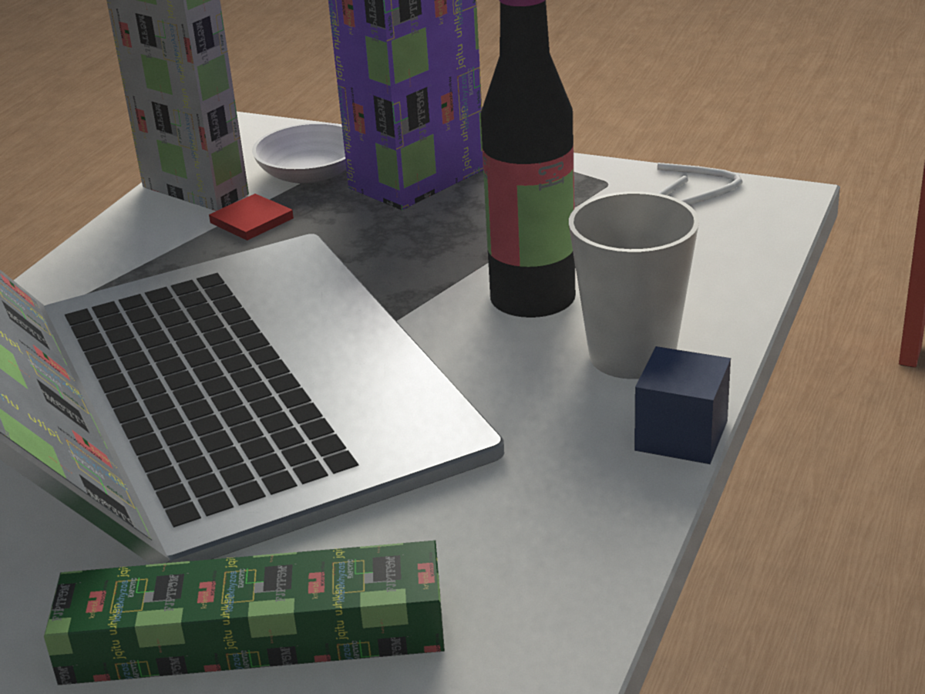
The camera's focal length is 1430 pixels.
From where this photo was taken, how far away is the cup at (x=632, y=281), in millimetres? 861
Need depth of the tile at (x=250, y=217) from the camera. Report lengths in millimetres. 1113
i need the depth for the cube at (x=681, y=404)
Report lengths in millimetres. 816
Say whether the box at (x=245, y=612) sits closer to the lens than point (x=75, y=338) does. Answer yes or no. yes
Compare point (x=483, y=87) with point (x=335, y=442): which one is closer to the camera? point (x=335, y=442)
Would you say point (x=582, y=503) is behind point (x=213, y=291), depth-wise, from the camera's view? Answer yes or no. no
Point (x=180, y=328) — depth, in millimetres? 967
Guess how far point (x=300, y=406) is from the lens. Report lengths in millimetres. 880
